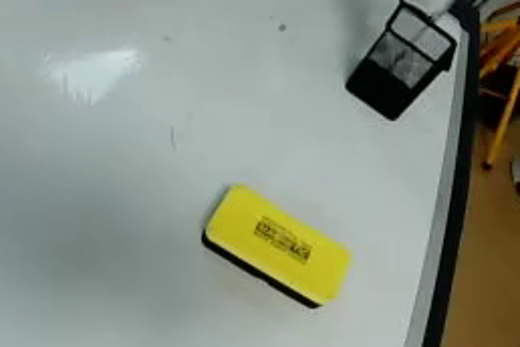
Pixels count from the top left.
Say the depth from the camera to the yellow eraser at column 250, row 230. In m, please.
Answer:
0.310
